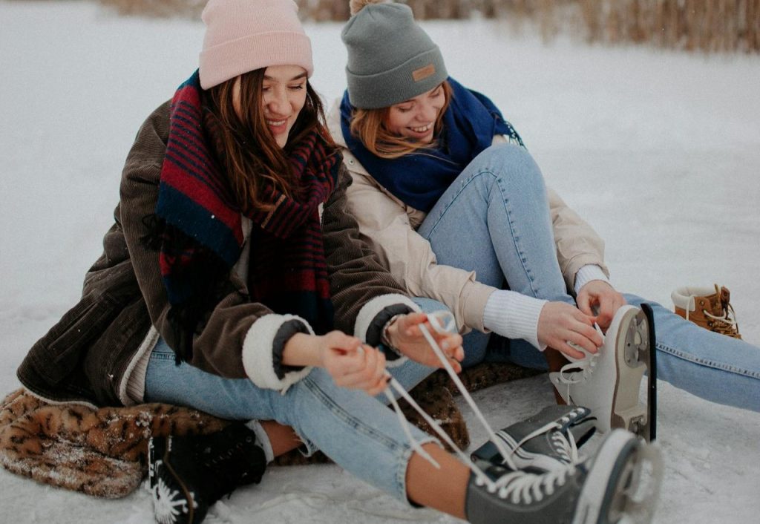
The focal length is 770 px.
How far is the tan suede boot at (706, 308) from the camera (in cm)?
222.9
